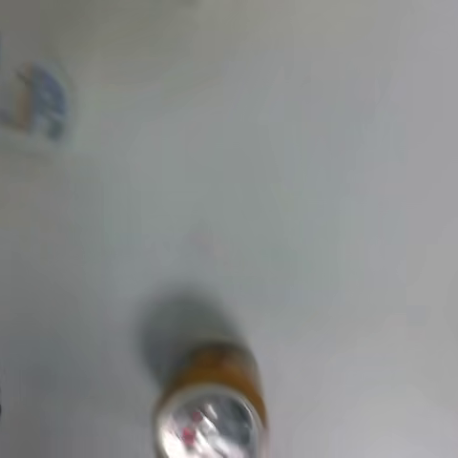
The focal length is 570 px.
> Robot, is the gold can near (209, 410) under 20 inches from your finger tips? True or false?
True
